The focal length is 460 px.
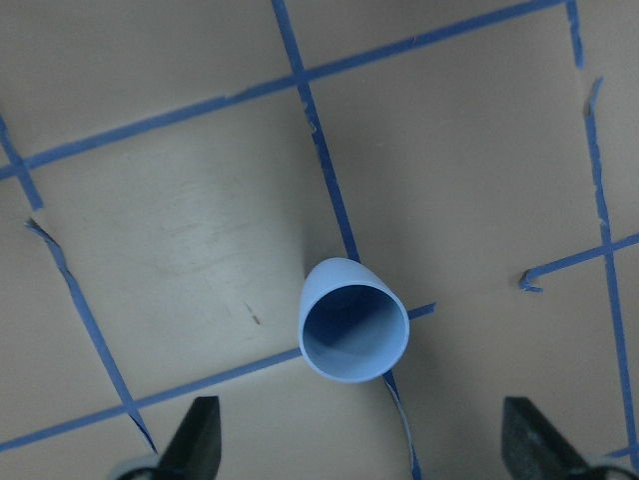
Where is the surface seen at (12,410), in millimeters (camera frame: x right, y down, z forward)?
(-285, 155, 424)

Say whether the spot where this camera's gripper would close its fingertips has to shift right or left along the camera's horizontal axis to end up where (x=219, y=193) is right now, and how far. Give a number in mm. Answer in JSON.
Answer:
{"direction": "left", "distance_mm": 101}

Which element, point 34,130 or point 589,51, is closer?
point 34,130

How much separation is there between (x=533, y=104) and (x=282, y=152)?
0.742ft

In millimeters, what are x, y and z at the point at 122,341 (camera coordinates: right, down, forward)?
(-181, 90, 420)

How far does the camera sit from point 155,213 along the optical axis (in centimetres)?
39.6

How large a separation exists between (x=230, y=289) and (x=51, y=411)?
0.203 m

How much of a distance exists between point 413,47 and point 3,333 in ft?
1.418

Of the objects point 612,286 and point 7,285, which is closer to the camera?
point 7,285

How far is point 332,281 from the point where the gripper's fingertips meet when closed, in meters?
0.174

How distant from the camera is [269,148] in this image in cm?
39.3

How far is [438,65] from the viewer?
0.393 meters

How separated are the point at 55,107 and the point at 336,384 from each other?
34.6cm

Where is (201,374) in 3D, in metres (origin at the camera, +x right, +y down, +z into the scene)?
(-0.114, 0.125, 0.436)

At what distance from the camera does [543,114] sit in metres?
0.412

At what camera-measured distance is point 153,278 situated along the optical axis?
0.409 metres

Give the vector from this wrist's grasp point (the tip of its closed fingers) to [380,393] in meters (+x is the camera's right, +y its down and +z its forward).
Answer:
(0.046, 0.094, 0.302)

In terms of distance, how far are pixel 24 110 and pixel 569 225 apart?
1.593 feet

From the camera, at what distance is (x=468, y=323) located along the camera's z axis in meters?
0.454

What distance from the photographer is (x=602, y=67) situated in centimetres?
40.8

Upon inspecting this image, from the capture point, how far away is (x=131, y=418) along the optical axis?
1.441 ft

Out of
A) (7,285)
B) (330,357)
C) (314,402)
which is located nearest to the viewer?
(330,357)

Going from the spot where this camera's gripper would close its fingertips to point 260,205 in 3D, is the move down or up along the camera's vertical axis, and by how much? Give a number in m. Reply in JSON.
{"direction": "up", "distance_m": 0.089}

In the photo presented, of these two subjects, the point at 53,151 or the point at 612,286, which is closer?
the point at 53,151

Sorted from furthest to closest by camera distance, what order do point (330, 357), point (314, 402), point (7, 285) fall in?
1. point (314, 402)
2. point (7, 285)
3. point (330, 357)

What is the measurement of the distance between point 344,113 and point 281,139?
59 millimetres

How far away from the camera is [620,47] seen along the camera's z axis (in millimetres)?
406
